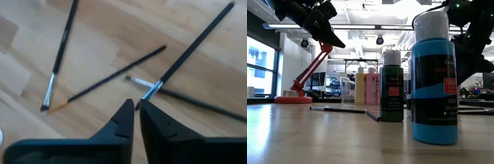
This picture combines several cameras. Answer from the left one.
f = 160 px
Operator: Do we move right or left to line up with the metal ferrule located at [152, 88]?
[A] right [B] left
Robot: A
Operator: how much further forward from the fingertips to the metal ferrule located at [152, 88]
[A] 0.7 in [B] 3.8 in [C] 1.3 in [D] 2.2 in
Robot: D
